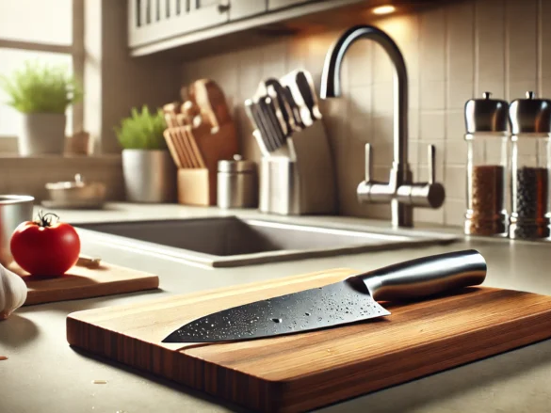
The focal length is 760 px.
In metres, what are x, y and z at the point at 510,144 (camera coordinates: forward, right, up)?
(1.65, 0.51, 0.14)

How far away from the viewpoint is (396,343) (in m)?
0.58

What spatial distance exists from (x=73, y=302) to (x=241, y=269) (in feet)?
1.00

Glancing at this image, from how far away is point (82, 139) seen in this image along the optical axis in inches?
103

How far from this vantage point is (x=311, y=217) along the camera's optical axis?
77.2 inches

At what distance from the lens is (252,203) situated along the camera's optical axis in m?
2.28

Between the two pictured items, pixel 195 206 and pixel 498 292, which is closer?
pixel 498 292

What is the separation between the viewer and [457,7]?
1.75 meters

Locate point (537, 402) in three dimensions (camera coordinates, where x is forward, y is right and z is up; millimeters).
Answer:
(521, 180, -134)

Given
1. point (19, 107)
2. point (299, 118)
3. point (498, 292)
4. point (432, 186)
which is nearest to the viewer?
point (498, 292)

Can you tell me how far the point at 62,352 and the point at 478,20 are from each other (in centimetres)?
135

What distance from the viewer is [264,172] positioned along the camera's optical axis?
208 cm

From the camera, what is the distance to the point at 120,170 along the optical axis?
8.63 ft

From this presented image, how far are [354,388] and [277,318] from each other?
11 cm

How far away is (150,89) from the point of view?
2.81 metres

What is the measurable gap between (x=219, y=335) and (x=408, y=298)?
225 millimetres

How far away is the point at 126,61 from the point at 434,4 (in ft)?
4.38

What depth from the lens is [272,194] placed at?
2068 millimetres

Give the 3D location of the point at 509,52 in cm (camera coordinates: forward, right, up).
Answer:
(164, 50, 33)

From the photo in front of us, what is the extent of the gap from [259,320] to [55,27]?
97.9 inches

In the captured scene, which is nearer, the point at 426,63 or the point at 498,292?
the point at 498,292

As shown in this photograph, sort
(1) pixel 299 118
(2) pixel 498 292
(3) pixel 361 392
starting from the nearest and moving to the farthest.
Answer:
(3) pixel 361 392 < (2) pixel 498 292 < (1) pixel 299 118

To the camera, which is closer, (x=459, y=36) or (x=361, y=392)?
(x=361, y=392)
